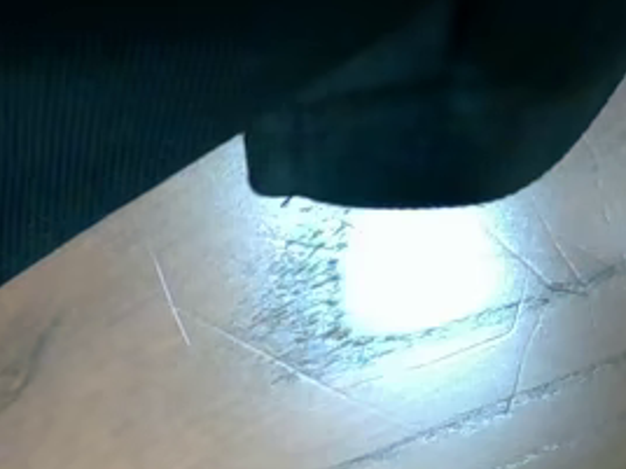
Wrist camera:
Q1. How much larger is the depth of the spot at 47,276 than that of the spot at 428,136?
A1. 2.2 centimetres

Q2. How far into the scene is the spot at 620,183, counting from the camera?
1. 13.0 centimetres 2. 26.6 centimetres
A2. 1

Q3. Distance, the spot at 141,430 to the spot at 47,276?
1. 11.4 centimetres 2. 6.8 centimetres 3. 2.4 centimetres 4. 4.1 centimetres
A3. 4

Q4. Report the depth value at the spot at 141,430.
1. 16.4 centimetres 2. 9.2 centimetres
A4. 1

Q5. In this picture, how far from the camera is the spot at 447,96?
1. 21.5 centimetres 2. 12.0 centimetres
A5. 2

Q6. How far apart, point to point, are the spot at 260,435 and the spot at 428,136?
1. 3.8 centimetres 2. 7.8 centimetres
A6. 2

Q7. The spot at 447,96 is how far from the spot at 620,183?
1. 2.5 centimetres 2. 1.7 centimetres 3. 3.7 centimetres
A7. 3

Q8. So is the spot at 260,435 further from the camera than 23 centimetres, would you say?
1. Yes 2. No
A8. 2

